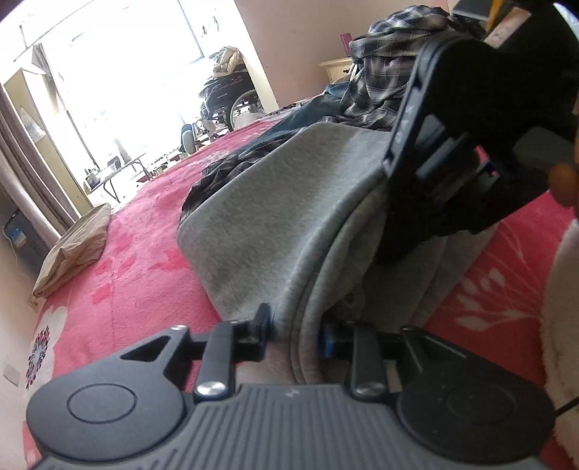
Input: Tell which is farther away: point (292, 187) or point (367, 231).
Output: Point (292, 187).
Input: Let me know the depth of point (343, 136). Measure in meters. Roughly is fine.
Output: 0.26 m.
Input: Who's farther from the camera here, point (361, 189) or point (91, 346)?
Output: Point (91, 346).
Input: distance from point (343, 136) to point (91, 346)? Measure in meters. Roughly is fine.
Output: 0.39 m.
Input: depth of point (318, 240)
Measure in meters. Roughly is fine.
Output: 0.14 m.
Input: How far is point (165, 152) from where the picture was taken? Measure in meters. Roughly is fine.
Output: 2.81 m.
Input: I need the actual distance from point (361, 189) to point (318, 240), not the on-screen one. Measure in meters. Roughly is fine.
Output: 0.04 m.
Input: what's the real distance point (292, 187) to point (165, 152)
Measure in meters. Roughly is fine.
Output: 3.17 m.
